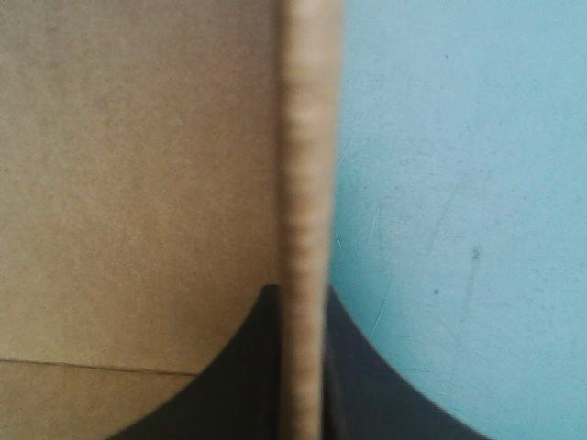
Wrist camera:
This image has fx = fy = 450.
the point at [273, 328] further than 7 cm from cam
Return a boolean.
true
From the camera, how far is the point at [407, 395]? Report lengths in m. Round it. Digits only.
0.07
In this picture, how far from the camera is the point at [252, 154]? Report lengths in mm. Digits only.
179
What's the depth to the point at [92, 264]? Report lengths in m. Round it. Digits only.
0.18
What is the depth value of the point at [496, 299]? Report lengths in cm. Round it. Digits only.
31
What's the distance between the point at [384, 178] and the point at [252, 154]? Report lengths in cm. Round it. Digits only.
17
